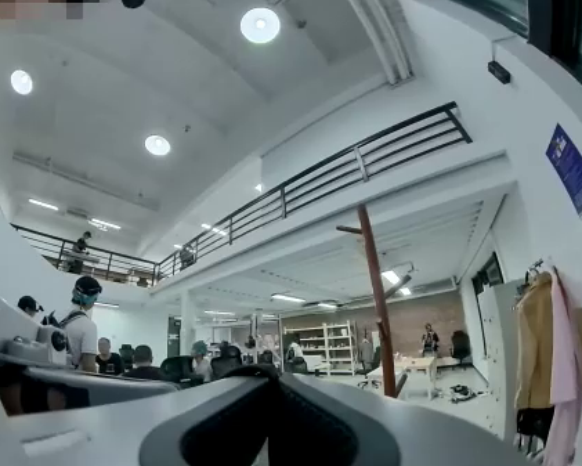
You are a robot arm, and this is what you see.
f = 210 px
Question: Out of the spot at (260, 224) and the pole at (378, 295), which is closer in? Use a full sentence.
Answer: Comparing the spot at (260, 224) and the pole at (378, 295), the smaller distance from the camera belongs to the pole at (378, 295).

Question: Checking: how far is the spot at (271, 209) from my camera right now? Use a full sentence.
Answer: In this image, the depth of the spot at (271, 209) is roughly 3.56 m.

Question: depth of the spot at (382, 262)
Use a full sentence.
Answer: The spot at (382, 262) lies at roughly 3.86 m from the camera.

Question: Along the viewing direction, how far away is the spot at (184, 275)? Use a full sentence.
Answer: From the viewpoint of this photo, the spot at (184, 275) is 4.21 m away.

